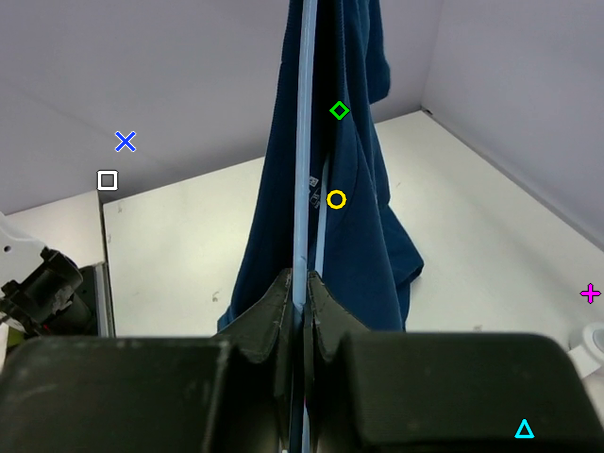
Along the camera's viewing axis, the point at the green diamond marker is 16 cm out.
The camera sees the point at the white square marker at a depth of 69 cm.
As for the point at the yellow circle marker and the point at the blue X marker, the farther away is the point at the blue X marker.
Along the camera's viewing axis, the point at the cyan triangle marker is 3 cm out.
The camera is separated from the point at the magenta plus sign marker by 51 cm.
